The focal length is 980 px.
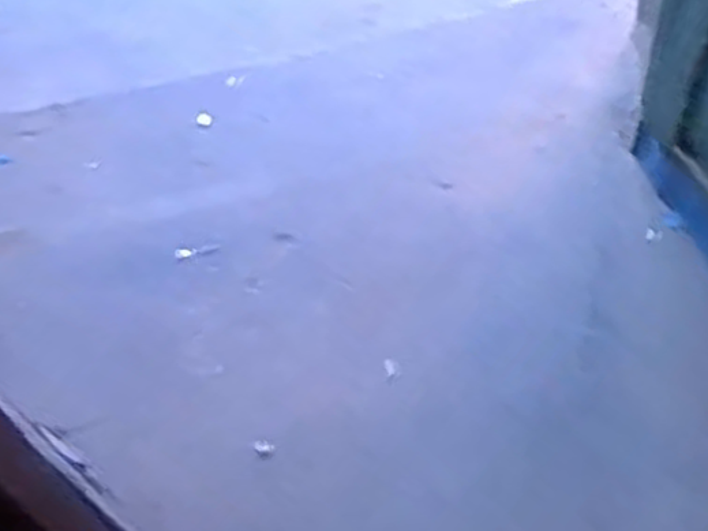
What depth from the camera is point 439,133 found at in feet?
4.841

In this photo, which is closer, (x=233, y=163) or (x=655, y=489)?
(x=655, y=489)

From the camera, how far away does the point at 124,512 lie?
1.187 metres

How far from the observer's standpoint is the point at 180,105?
1.527 metres

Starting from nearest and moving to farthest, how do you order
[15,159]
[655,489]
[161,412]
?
[655,489] → [161,412] → [15,159]

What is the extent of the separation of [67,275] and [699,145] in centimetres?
85.7

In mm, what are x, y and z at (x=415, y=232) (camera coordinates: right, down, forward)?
(88, -46, 1386)

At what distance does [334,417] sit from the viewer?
4.116 feet

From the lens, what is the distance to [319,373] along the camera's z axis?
1.292m

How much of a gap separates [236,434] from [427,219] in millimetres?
399

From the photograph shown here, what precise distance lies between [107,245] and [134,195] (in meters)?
0.084

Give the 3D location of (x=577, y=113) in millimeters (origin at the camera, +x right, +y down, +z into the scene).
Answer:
(336, -227, 1437)

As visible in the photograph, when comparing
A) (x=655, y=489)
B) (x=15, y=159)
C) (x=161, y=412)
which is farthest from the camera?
(x=15, y=159)

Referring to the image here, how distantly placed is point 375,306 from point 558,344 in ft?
0.831

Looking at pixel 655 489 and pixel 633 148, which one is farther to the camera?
pixel 633 148

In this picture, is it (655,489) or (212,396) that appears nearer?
(655,489)

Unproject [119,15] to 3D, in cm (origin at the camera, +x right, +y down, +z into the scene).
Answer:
(-44.3, -47.6, 191.1)

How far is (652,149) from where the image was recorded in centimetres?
131.7

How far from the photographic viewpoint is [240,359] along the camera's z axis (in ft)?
4.321

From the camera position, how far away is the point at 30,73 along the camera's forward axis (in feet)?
6.079

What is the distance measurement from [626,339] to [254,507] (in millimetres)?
521

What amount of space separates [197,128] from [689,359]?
79.3cm

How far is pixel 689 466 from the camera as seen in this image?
3.806ft
